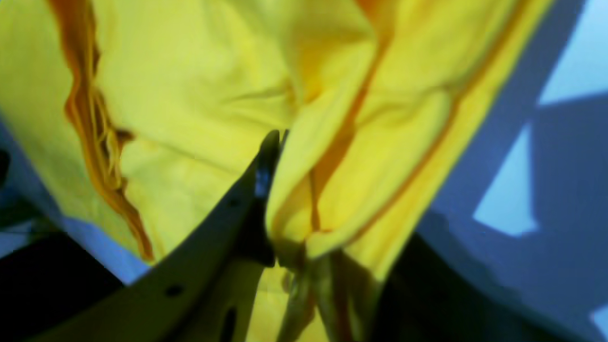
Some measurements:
1. How far away does pixel (197, 273) sit from the point where this was shot in centimetres? No need to be exact. Format: JSON
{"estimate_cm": 6}
2. From this vantage point, how far off is pixel (437, 280) in centimetres? No need to be exact. Format: JSON
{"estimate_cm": 6}
3. For this image, determine the depth of pixel (193, 282). (in centimetres) No need to be exact. Format: JSON
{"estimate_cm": 6}
4. Tell me the distance between the camera and pixel (130, 262). (in centimetres) No need to be exact. Format: JSON
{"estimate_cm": 28}
5. Tell me whether pixel (125, 338) is closer to the camera than pixel (283, 192). Format: JSON
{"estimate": true}
6. What distance separates pixel (197, 273) from pixel (283, 192) in centimetres? No need to be exact. Format: JSON
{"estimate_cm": 3}
7. If you measured straight from pixel (193, 282) to pixel (437, 280) with a ruler, what would you get in centimetres? No need to be exact. Format: JSON
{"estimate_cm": 5}
8. What depth would a depth sensor at the camera report for pixel (134, 317) in centimetres? No need to be exact. Format: JSON
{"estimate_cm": 5}
